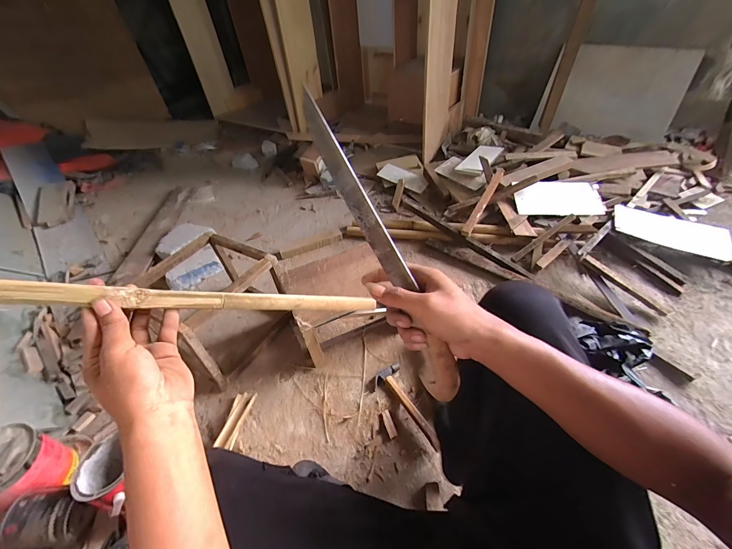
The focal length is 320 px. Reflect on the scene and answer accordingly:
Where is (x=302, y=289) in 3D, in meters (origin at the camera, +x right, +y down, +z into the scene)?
(-0.176, 0.042, 0.890)

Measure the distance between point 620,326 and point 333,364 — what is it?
0.846 metres

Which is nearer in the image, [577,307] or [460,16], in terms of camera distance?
[577,307]

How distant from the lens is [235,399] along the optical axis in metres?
0.905

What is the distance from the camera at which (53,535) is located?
0.647m

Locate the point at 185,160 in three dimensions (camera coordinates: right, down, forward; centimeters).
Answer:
(-118.9, -75.2, 211.6)

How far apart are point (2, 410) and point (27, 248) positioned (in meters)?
0.953

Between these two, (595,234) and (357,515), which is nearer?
(357,515)

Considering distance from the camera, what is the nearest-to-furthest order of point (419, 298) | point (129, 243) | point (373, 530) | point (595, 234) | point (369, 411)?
point (419, 298) < point (373, 530) < point (369, 411) < point (595, 234) < point (129, 243)

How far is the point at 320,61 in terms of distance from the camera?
2112mm

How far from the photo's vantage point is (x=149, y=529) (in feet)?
0.805

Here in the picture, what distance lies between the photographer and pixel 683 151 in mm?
1458

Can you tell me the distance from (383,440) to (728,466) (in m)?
0.666

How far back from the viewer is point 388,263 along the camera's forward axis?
1.134 feet

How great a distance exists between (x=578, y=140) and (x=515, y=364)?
179.5 cm

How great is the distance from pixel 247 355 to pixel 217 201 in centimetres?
102.5

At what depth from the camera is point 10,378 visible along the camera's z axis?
926mm

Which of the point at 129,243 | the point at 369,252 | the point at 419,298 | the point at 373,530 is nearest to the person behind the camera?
the point at 419,298

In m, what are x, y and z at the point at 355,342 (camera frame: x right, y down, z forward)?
(-0.034, 0.213, 1.006)

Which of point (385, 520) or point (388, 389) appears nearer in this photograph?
point (385, 520)

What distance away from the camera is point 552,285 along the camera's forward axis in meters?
1.108

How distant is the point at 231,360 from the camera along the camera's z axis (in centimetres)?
100.5

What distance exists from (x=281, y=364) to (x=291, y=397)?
0.112m
